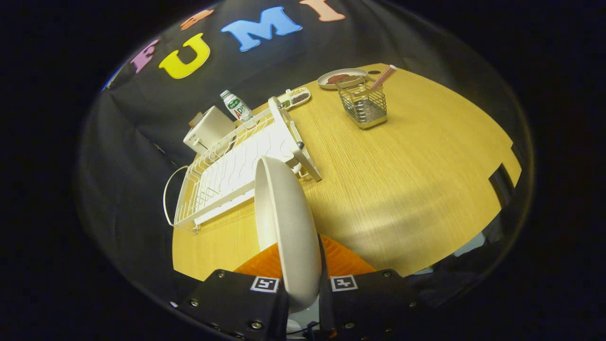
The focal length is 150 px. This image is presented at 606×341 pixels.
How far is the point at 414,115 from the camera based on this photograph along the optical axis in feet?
0.767

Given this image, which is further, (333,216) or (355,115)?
(355,115)

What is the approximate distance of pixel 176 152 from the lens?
2.513 feet

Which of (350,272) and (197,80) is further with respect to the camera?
(197,80)

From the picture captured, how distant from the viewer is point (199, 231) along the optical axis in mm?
331

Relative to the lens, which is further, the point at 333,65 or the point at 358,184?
the point at 333,65

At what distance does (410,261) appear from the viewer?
12.0 cm

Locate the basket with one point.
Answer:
(364, 106)

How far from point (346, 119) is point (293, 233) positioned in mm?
311

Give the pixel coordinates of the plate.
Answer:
(289, 222)

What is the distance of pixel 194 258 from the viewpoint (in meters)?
0.281

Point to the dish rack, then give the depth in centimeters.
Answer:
(227, 170), 41.8 centimeters

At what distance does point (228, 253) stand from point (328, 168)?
270 mm

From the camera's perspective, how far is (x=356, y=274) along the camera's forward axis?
0.074 metres

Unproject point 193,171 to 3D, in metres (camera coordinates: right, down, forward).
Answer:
(-0.398, -0.020, 0.437)

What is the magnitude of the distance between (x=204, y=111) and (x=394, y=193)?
928 mm

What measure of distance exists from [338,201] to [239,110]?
46.0 cm

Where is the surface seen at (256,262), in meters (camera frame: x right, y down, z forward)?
(-0.036, 0.070, 0.090)

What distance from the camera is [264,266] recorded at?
86mm

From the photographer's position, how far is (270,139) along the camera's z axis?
0.398 m
